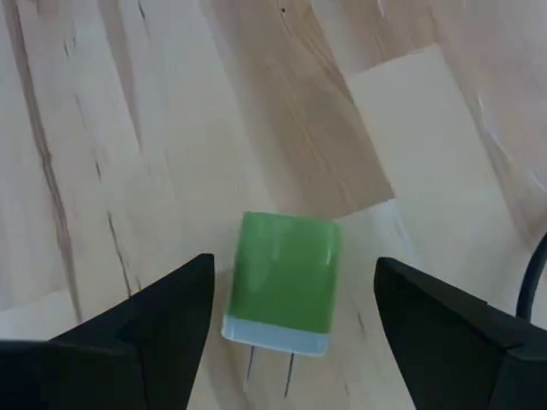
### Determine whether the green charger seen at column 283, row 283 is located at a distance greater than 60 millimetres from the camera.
yes

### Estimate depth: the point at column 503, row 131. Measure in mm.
137 millimetres

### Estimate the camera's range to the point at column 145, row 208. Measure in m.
0.143 metres

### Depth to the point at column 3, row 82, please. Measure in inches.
6.3 inches

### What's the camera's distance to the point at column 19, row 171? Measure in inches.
5.9 inches

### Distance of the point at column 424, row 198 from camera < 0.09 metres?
no

